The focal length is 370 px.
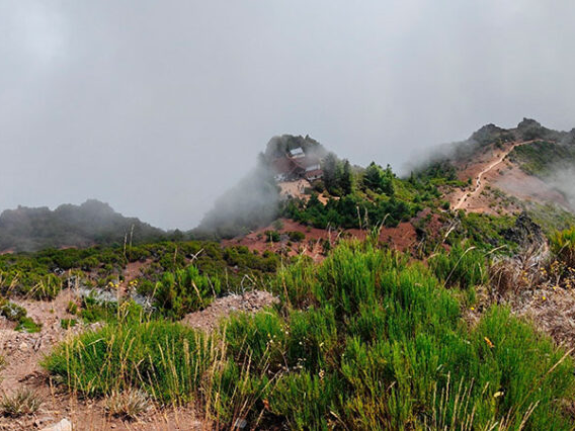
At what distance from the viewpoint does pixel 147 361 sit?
331cm

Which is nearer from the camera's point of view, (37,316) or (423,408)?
(423,408)

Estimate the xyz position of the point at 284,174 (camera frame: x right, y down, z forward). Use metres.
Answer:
(-0.40, -6.50, 59.28)

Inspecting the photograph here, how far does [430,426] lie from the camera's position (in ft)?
6.16

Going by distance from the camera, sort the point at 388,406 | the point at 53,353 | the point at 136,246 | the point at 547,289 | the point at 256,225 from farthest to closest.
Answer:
the point at 256,225, the point at 136,246, the point at 547,289, the point at 53,353, the point at 388,406

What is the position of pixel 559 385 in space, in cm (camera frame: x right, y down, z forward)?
(160, 100, 220)

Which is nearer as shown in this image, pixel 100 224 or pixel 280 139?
pixel 100 224

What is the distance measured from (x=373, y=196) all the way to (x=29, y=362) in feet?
135

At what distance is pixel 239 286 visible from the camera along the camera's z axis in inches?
480

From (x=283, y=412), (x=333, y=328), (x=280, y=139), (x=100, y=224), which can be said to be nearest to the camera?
(x=283, y=412)

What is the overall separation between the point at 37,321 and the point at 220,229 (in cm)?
2514

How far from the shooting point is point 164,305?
26.9 ft

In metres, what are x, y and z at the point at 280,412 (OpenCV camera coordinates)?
(-0.04, 1.28, 2.43)

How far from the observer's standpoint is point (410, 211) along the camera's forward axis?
103 ft

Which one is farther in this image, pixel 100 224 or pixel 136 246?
pixel 100 224

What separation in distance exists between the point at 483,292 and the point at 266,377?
9.01 ft

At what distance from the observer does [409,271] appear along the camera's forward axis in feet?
11.4

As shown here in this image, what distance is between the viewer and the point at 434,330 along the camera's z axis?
8.40 feet

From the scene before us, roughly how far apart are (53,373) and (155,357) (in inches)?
47.3

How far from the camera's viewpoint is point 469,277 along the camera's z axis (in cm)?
488

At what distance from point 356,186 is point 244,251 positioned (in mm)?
26942

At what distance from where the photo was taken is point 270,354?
9.80ft

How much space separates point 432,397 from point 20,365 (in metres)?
4.66
